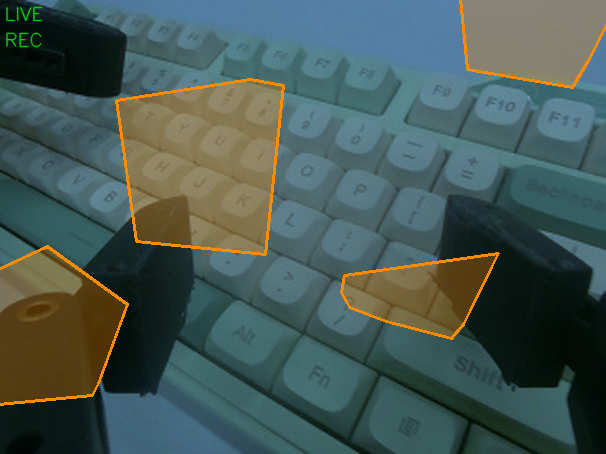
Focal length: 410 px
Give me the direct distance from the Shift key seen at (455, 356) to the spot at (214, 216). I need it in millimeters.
84 mm
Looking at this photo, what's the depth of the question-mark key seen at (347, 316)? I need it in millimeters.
109 mm
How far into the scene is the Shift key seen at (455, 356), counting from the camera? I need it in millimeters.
100 mm
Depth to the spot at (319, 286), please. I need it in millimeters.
115 mm
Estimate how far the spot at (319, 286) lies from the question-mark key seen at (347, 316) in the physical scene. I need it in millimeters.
12 mm
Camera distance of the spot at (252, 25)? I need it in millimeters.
255 mm
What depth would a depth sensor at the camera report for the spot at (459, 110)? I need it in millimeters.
138 mm
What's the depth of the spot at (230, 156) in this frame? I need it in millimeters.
147 mm
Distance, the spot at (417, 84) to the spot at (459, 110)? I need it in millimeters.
26 mm
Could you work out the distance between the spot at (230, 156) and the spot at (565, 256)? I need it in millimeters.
109 mm
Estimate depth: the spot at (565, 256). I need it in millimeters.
70 mm
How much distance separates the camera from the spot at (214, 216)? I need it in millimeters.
138 mm
